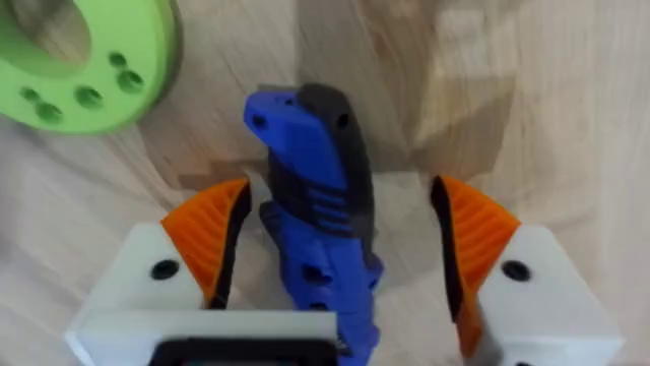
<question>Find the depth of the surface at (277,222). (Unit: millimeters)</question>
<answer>195 mm</answer>
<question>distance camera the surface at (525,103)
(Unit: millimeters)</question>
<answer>186 mm</answer>
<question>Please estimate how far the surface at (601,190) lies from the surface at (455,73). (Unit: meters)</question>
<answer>0.13 m</answer>
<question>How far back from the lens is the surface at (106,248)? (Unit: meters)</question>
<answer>0.22 m</answer>
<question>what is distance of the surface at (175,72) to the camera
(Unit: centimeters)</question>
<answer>17 cm</answer>
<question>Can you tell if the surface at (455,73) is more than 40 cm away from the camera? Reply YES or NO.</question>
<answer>NO</answer>
